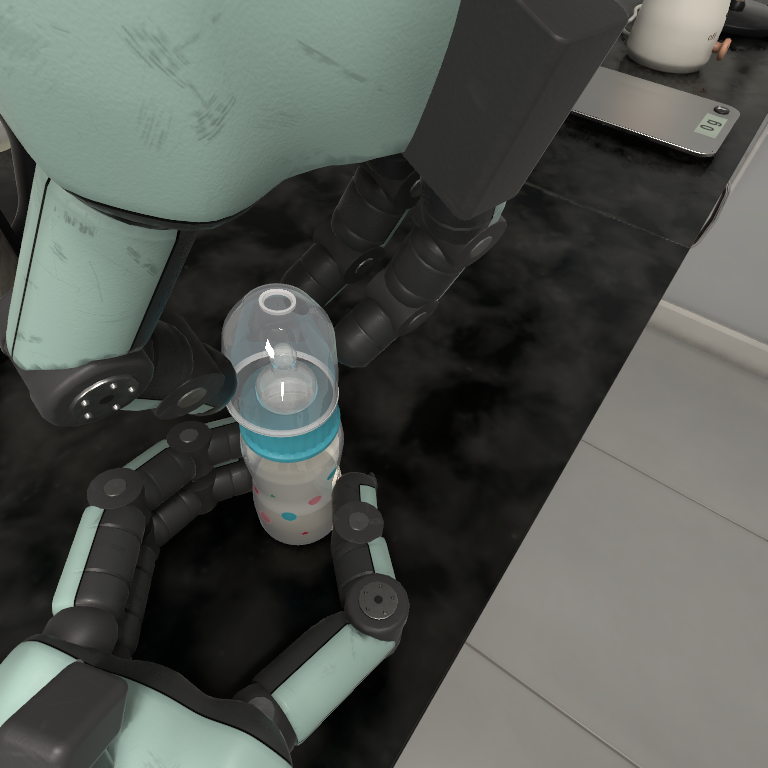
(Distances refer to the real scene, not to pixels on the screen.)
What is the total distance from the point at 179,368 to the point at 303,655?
0.408 feet

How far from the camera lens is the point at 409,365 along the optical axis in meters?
0.405

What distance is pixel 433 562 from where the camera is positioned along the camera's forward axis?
0.313 m

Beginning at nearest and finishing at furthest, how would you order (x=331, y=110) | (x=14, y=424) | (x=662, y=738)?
(x=331, y=110)
(x=14, y=424)
(x=662, y=738)

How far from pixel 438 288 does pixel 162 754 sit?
0.174m

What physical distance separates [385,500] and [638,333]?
25.3 centimetres

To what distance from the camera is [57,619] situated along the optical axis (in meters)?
0.201

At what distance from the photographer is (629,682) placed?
1.071 m

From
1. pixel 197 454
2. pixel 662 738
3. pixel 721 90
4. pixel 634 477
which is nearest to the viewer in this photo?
pixel 197 454

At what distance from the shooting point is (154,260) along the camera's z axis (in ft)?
0.345

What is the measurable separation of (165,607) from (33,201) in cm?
24.6

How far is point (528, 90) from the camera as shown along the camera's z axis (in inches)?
2.67

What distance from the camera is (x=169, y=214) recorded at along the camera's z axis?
8.2 cm

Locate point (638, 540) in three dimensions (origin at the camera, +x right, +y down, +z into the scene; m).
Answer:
(0.577, 0.355, 1.259)

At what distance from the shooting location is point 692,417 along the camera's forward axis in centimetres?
149.5

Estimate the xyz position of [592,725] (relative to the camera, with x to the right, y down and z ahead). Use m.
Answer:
(0.384, 0.628, 1.021)

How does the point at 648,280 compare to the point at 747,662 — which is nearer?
the point at 648,280

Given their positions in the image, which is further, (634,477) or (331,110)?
(634,477)

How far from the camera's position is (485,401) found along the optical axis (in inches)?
15.29

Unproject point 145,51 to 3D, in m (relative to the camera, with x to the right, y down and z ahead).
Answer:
(-0.026, -0.037, 0.062)

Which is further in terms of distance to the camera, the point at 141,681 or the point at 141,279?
the point at 141,681

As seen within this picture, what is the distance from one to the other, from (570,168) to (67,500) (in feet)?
1.838

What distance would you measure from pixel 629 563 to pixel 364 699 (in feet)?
3.705
